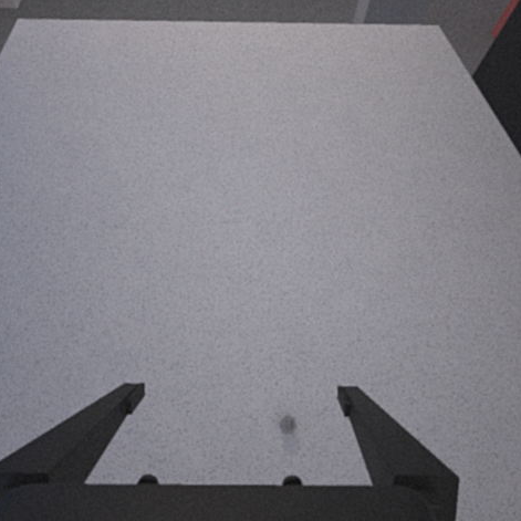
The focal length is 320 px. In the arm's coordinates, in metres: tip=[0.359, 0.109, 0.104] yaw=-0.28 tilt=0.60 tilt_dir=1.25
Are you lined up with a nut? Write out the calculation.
Nut: at (293, 425)
Where the gripper would land if it went straight down: (247, 408)
Gap right in the picture ~ 0.039 m
Gap up in the picture ~ -0.013 m
Picture right, in the arm's axes = (cos(yaw), sin(yaw)) = (cos(-0.28), sin(-0.28)) = (0.961, -0.276)
Picture up, in the arm's axes = (-sin(yaw), cos(yaw)) = (0.276, 0.961)
Move = gap right * picture right + gap up * picture up = 0.039 * (0.961, -0.276) + (-0.013) * (0.276, 0.961) = (0.034, -0.023) m
Goal = tip + move = (0.359, 0.109) + (0.034, -0.023) = (0.393, 0.086) m
Length of the move = sqrt(0.034**2 + (-0.023)**2) = 0.041 m
Lined up (within 0.02 m)? 0.041 >= 0.02, so no
